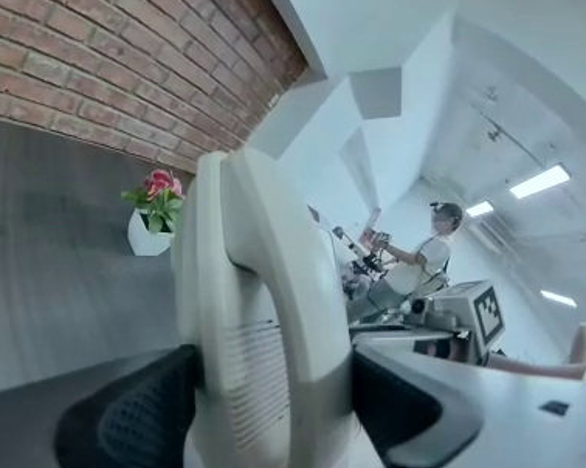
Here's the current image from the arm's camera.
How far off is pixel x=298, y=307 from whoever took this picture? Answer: 9.3 centimeters
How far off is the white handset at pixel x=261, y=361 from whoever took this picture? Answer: 10.5 centimeters
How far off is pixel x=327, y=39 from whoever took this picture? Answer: 70.2 centimeters
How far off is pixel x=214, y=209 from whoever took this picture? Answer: 10.9 centimeters
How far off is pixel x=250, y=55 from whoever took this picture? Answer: 69.4 centimeters
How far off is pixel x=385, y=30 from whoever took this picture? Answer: 76.6 centimeters
